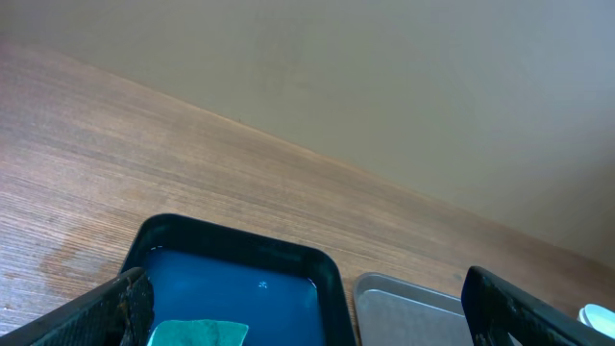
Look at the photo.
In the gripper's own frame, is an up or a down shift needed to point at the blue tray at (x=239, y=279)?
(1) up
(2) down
2

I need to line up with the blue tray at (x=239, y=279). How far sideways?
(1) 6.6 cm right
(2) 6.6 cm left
2

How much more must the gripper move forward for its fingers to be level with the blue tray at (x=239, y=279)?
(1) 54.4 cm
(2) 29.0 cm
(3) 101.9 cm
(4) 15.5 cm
4

